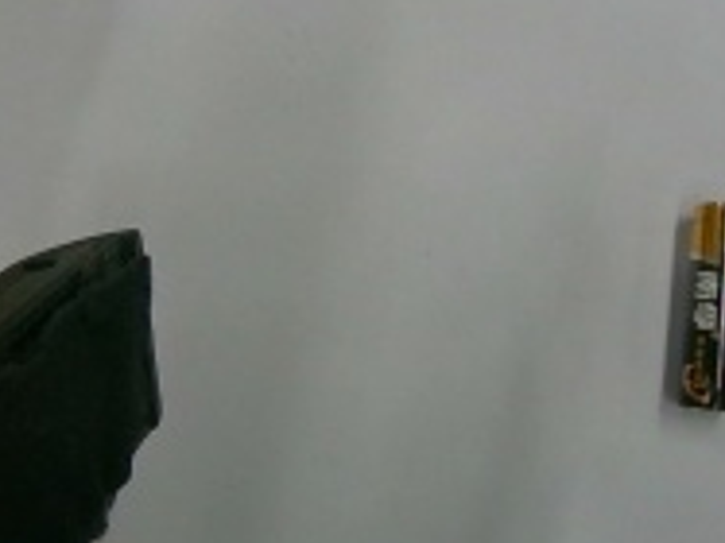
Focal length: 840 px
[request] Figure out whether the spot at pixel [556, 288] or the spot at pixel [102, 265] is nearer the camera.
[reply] the spot at pixel [102, 265]
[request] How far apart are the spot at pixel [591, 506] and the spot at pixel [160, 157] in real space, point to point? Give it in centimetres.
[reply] 13.9 centimeters
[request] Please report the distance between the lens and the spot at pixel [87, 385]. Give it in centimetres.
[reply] 8.1 centimeters
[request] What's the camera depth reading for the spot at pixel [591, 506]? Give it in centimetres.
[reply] 19.6 centimeters
